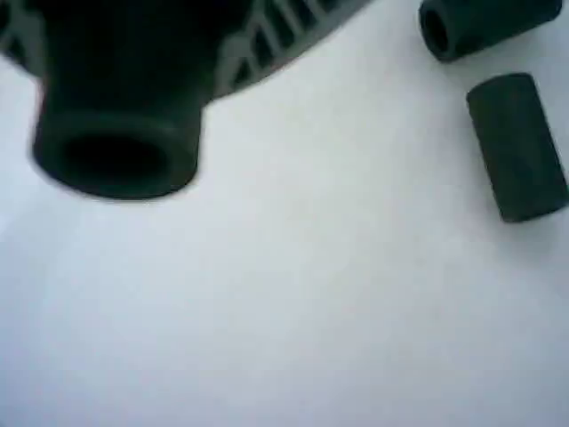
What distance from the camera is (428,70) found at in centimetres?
23.2

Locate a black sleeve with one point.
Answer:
(116,147)

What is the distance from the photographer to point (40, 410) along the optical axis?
0.808ft

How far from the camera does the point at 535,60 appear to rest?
23.4cm

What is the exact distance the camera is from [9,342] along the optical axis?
241 mm

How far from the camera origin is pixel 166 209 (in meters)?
0.234

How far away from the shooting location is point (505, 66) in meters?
0.233

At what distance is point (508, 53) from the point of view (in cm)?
23.2

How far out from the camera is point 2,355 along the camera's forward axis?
0.241 metres
